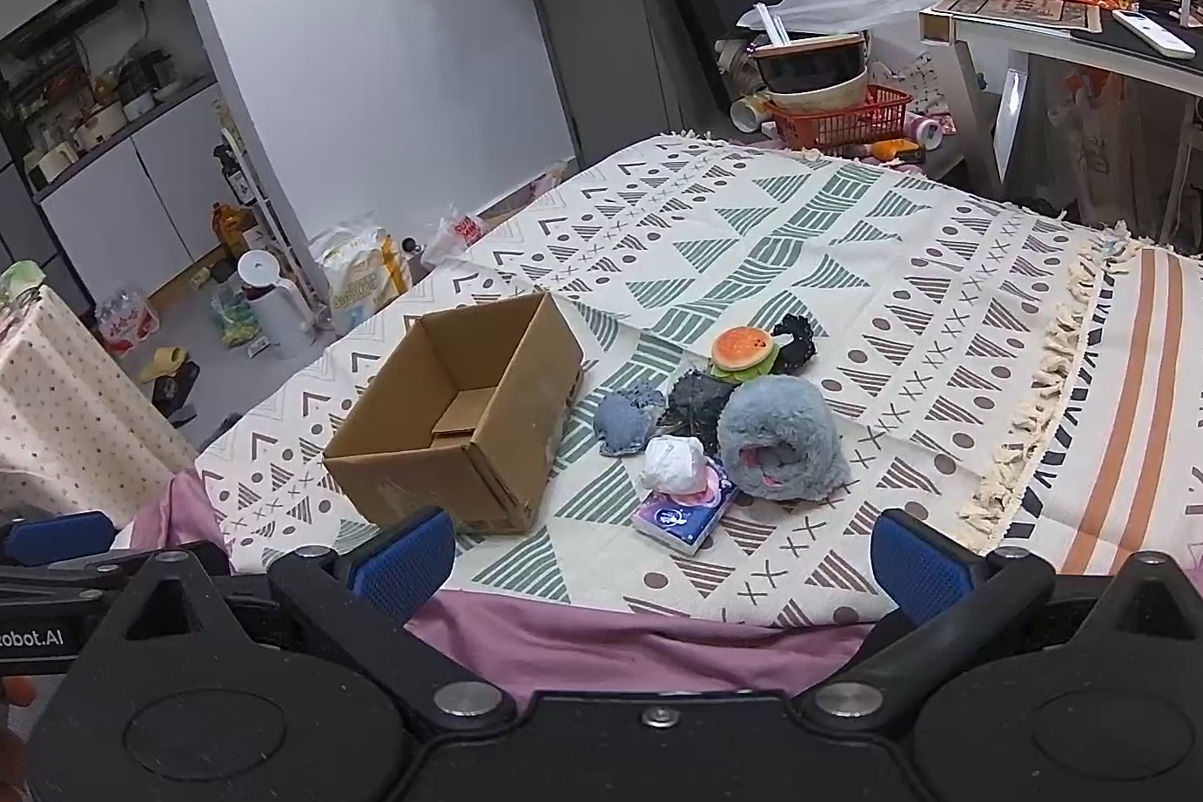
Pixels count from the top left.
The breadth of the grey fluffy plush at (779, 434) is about 7.9 centimeters.
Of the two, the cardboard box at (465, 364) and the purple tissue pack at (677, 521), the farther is the cardboard box.
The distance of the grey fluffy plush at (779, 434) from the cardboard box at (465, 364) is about 34.5 centimeters.
